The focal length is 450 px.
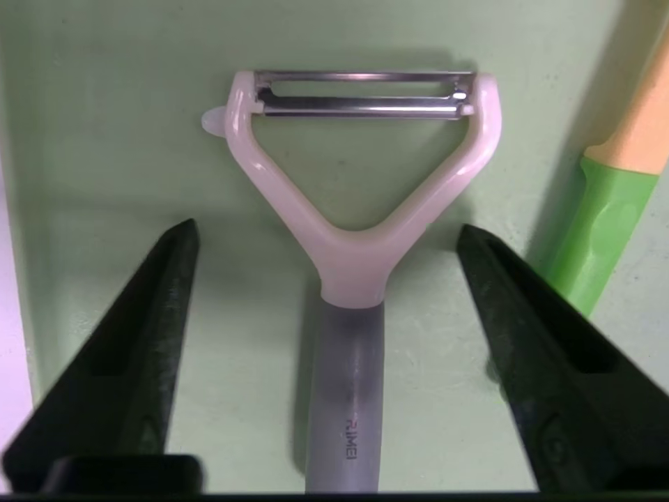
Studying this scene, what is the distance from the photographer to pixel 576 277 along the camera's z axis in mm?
123

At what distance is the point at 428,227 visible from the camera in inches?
4.99

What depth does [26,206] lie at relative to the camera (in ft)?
0.375

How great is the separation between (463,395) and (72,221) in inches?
5.17

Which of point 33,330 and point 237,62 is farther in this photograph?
point 33,330

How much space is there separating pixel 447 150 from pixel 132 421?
0.095m

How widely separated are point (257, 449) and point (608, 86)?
5.87 inches

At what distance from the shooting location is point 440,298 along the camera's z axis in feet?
0.446

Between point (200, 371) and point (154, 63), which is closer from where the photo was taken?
point (154, 63)

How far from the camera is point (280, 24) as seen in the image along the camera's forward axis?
0.340 feet

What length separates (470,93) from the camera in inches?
4.31

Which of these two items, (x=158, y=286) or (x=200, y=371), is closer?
(x=158, y=286)

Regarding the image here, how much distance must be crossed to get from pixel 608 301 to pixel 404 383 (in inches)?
2.58

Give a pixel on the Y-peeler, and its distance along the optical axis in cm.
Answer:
[357, 231], 12.5 cm

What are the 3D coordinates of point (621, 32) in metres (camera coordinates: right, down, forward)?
(0.067, -0.051, 0.112)

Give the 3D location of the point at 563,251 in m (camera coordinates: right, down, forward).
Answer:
(0.059, 0.000, 0.123)

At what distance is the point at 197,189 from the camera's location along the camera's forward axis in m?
0.117

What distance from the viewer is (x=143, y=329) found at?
8.0 cm
